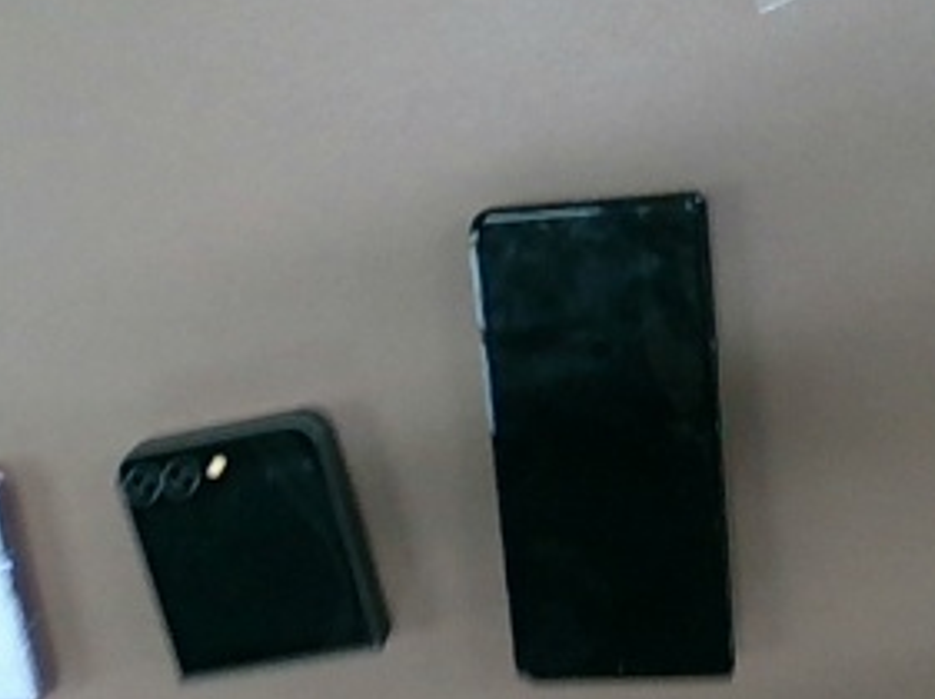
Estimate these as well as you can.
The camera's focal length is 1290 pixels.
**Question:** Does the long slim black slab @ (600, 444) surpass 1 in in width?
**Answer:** Yes

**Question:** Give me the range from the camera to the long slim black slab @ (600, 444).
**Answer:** 39.7 cm

